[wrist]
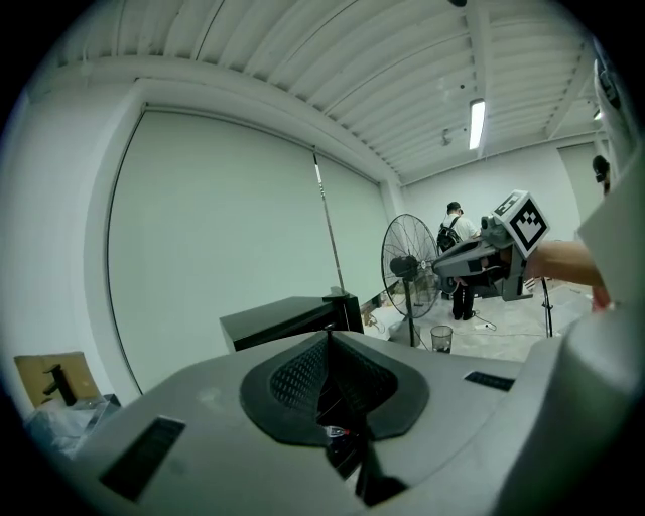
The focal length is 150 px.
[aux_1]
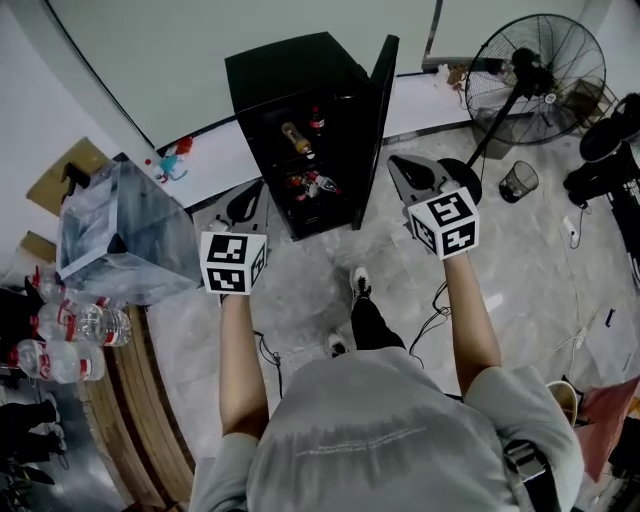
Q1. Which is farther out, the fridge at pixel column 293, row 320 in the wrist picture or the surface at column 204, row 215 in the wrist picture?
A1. The surface at column 204, row 215 in the wrist picture

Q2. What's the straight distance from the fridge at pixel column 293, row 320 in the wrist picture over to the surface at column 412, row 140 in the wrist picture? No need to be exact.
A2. 2996 millimeters

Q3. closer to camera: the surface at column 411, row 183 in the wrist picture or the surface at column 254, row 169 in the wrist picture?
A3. The surface at column 254, row 169 in the wrist picture

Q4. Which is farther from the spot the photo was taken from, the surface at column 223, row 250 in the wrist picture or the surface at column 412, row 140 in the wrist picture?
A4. The surface at column 412, row 140 in the wrist picture

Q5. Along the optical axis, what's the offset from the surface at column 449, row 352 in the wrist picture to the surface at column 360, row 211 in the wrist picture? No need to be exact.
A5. 915 millimeters

